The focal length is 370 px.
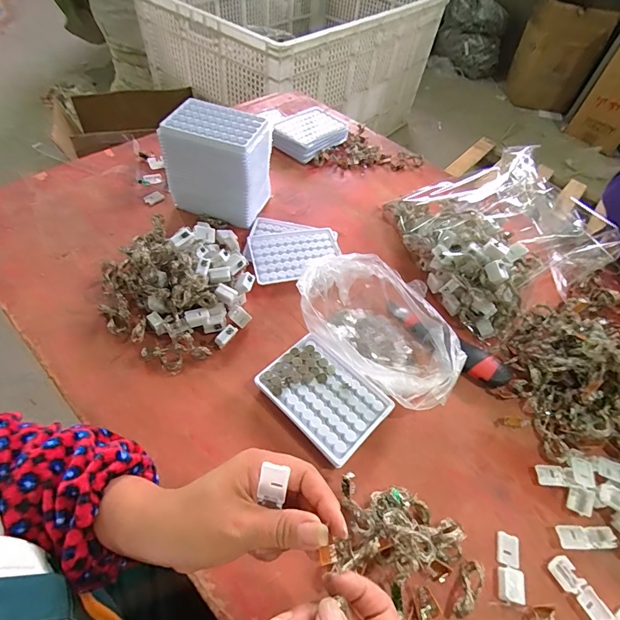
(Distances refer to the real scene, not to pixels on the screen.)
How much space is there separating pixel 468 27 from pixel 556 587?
2712 mm

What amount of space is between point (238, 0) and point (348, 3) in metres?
0.552

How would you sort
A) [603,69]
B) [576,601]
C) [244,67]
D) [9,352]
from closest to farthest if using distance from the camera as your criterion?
[576,601]
[9,352]
[244,67]
[603,69]

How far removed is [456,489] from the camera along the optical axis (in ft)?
1.277

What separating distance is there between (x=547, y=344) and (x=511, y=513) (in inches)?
8.49

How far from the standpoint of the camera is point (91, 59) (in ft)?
5.389

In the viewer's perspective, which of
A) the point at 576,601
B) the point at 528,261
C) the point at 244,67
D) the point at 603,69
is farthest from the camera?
the point at 603,69

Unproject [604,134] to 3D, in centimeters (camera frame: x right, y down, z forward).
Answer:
(146.2, -87.0, 185.6)

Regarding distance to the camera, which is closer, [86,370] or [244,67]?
[86,370]

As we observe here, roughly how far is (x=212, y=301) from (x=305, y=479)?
10.37 inches

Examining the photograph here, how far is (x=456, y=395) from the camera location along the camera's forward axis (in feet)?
1.463

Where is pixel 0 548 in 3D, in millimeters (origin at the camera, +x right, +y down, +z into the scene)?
(-186, 143, 225)

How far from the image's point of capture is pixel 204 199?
1.806 feet

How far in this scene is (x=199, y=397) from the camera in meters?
0.413

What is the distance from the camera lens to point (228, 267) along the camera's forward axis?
0.466 metres

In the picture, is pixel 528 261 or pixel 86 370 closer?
pixel 86 370

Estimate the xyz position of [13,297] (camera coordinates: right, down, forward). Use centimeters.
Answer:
(-36.4, -1.5, 45.9)

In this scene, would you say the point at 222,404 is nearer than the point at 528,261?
Yes

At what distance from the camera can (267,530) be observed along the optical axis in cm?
23.7

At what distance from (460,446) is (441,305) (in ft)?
0.643

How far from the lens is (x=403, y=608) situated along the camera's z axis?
31.6cm

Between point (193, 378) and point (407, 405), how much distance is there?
24.1 cm

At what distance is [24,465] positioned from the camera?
268mm
